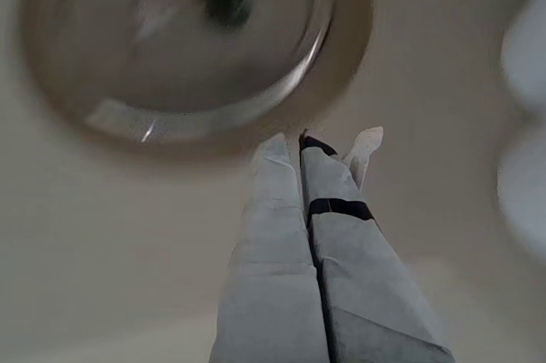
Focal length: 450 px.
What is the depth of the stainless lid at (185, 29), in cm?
38.9
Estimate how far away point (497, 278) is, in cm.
32.5
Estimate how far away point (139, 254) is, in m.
0.332
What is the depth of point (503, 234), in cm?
33.2
